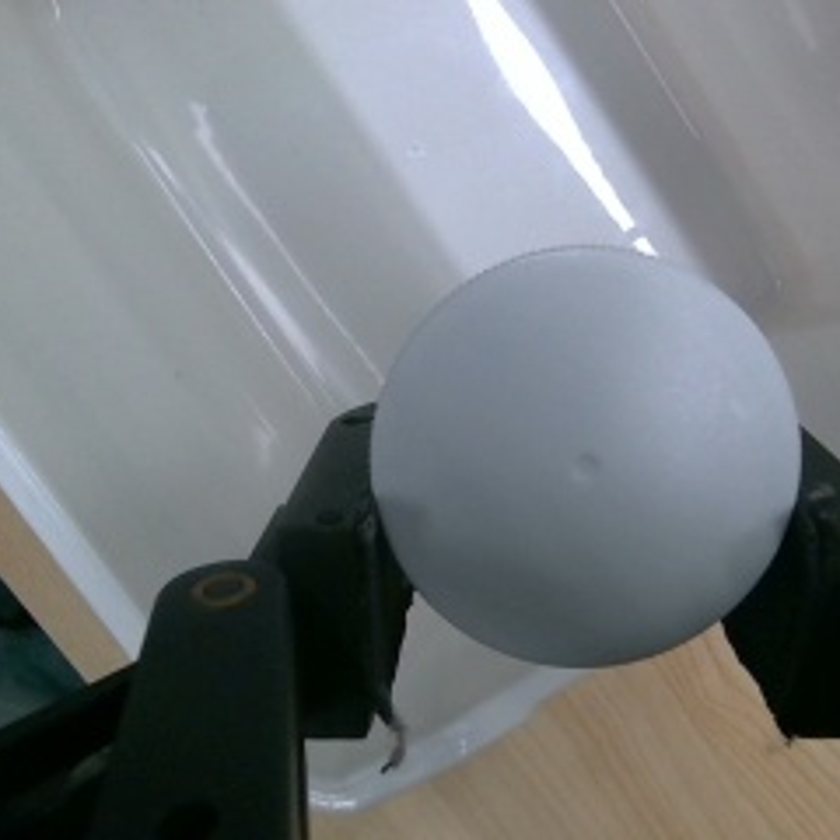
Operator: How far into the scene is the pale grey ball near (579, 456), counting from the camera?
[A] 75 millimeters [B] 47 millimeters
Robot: [A]
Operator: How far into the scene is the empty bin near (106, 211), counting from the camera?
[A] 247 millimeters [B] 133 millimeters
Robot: [A]
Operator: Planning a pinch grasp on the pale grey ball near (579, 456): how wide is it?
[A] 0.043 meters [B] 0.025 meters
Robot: [A]
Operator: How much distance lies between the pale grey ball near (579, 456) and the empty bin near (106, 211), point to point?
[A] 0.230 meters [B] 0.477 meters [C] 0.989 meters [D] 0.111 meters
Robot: [A]
